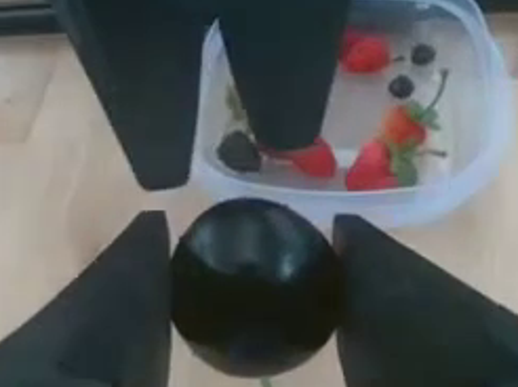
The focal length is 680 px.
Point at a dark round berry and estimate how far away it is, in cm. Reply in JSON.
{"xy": [253, 289], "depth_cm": 8.7}
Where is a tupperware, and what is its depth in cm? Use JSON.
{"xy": [426, 112], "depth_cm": 40.9}
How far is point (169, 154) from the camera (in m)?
0.16
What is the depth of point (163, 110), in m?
0.16
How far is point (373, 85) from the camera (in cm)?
44.0
